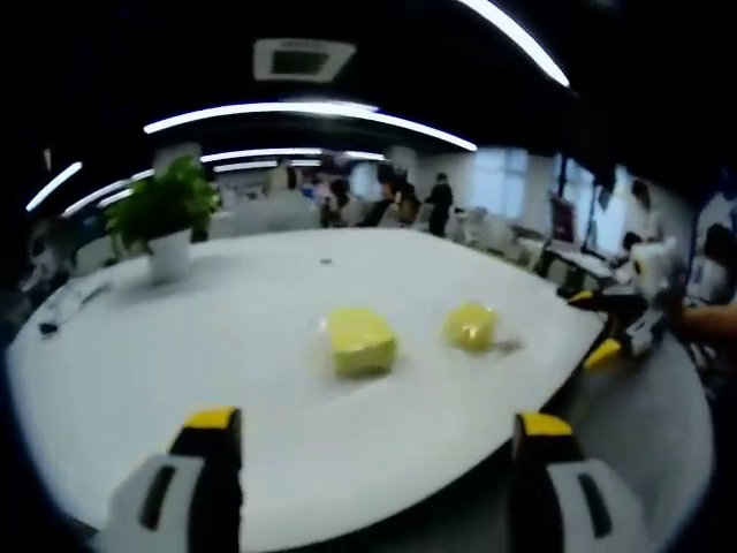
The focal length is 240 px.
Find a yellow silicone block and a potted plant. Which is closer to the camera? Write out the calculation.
Yellow silicone block: at (362, 339), depth ≈ 26.2 cm
Potted plant: at (182, 207), depth ≈ 41.6 cm
Comparison: 26.2 < 41.6
Closer to the camera: yellow silicone block
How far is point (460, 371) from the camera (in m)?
0.281
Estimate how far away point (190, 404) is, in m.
0.179
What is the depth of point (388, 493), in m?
0.140
